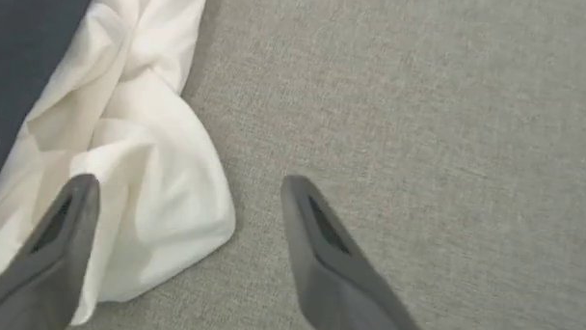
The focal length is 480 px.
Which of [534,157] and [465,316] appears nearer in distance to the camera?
[465,316]

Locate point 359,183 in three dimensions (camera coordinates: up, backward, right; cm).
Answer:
(-0.8, -22.0, 2.8)

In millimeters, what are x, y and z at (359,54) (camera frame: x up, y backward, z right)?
(56, -251, 32)

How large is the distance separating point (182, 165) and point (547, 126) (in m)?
0.173

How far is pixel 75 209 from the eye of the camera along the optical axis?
0.091 m

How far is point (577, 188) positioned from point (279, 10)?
0.530 feet

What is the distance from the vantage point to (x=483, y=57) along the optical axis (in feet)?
0.863

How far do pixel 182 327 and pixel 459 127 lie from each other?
153 millimetres

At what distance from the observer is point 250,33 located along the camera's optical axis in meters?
0.248

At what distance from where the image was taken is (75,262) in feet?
0.278

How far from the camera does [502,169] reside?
234 millimetres

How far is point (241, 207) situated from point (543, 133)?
146mm

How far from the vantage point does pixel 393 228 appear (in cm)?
21.4

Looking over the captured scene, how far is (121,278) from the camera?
0.183 metres

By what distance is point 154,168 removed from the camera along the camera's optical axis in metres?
0.177

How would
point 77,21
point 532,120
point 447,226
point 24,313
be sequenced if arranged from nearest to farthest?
point 24,313 < point 77,21 < point 447,226 < point 532,120

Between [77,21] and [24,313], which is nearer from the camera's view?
[24,313]

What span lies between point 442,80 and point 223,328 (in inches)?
6.21

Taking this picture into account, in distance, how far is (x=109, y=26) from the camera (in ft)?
0.652

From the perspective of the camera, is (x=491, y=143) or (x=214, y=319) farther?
(x=491, y=143)

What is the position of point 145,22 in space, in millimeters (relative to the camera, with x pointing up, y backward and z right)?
(69, -219, -71)

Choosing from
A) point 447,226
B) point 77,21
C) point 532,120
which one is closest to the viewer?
point 77,21

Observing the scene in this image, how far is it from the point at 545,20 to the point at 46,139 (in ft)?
0.876
